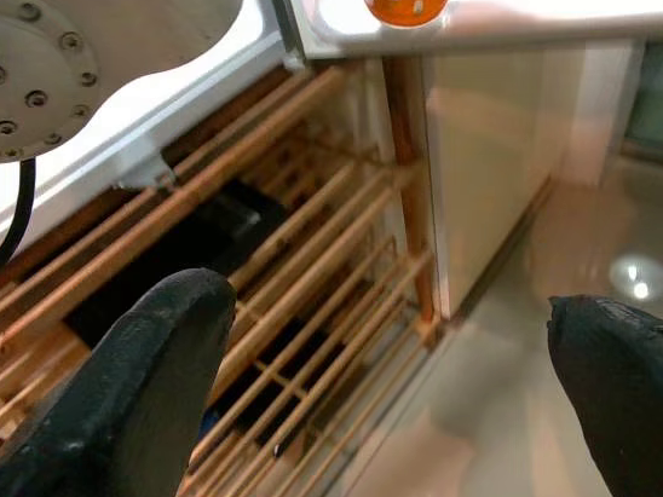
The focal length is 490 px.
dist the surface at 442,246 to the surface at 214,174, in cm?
43.4cm or so.

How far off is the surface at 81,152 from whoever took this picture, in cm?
Around 35.5cm.

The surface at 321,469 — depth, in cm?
Looks like 76.1cm.

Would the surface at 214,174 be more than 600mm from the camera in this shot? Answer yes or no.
no

